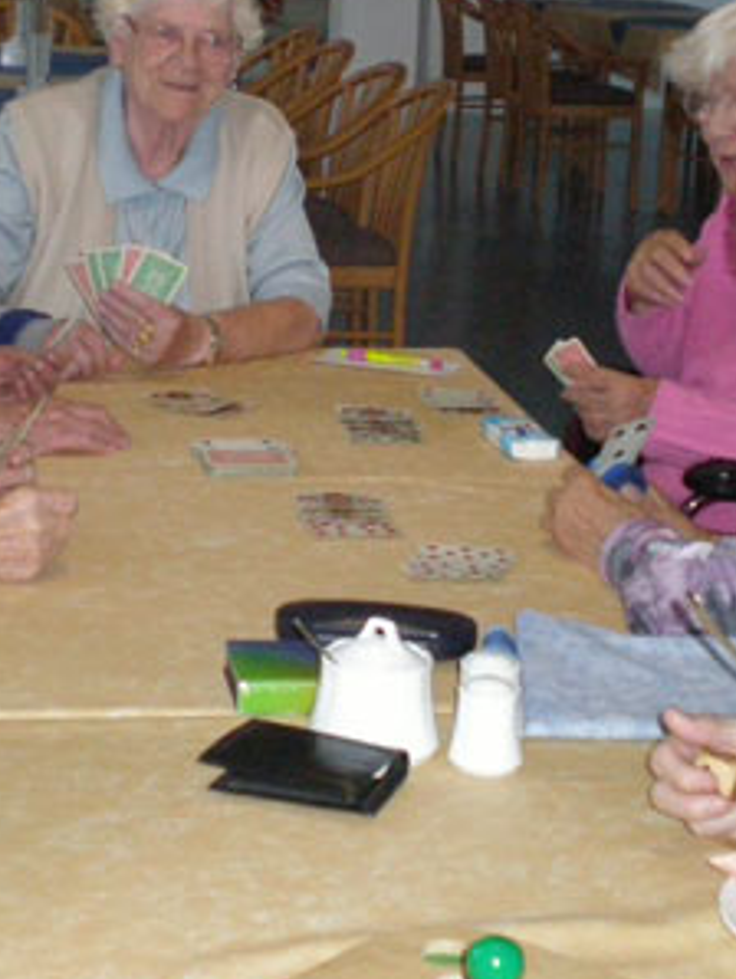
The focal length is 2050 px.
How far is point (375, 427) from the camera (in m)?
2.91
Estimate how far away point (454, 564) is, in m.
2.26
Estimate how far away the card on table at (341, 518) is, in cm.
243.8
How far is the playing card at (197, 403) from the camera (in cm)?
302.1
